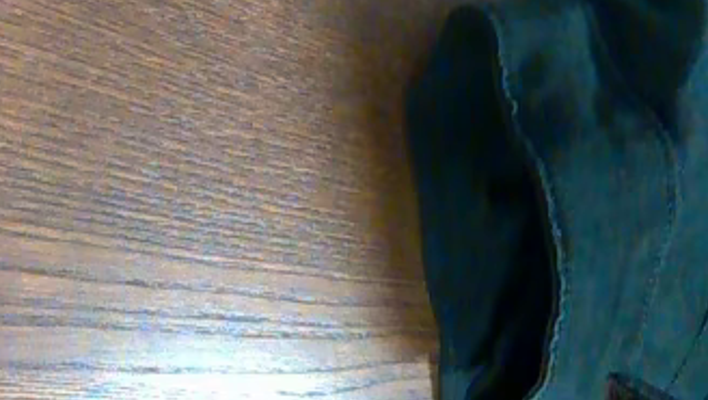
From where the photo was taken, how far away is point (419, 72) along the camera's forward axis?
20.7 centimetres

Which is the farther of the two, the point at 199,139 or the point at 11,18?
the point at 199,139

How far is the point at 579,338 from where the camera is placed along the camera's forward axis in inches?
7.53

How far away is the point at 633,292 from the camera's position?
202 millimetres

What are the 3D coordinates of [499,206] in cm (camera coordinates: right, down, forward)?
(4.1, 0.2, 21.1)

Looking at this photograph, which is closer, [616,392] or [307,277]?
[616,392]

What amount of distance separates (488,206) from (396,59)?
51 mm

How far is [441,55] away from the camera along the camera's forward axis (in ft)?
0.657

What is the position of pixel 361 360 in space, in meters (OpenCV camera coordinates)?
(0.001, 0.047, 0.210)

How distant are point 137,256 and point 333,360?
0.228 ft

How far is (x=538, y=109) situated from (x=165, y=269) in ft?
0.324

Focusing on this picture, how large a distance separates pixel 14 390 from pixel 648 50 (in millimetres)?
181

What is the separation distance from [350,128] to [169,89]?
0.180ft

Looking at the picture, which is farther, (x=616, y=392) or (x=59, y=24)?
(x=59, y=24)

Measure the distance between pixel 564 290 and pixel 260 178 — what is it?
0.257ft

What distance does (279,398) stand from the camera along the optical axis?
19.3cm

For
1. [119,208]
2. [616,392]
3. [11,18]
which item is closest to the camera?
[616,392]

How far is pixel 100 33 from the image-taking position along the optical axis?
14.7 cm

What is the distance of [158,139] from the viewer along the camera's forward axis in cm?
16.0

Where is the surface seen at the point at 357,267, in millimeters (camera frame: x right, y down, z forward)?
(0, 19, 203)

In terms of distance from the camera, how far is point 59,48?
14.2 cm

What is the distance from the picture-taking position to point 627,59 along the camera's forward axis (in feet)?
0.647

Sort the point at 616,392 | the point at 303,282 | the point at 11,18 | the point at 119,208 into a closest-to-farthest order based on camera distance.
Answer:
the point at 616,392
the point at 11,18
the point at 119,208
the point at 303,282
